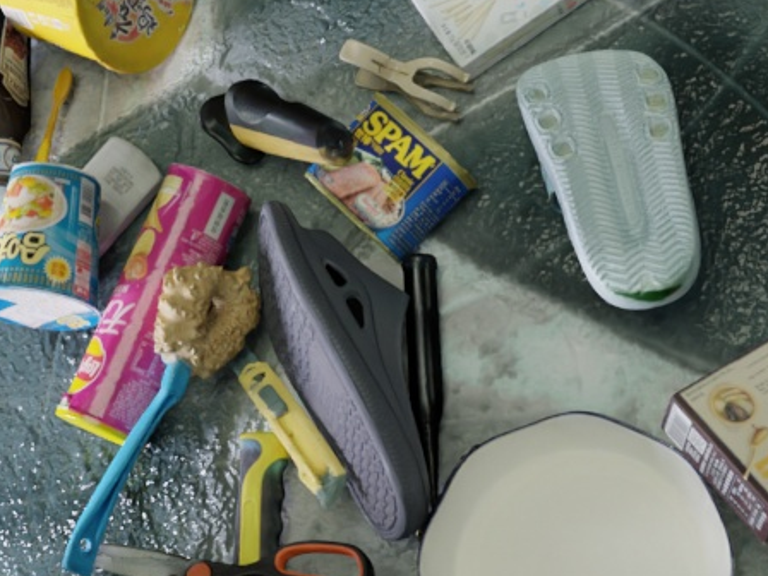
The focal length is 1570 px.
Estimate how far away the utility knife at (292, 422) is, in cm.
114.0
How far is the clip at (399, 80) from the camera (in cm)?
118.9
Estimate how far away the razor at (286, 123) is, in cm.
117.5
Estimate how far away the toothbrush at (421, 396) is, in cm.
111.4
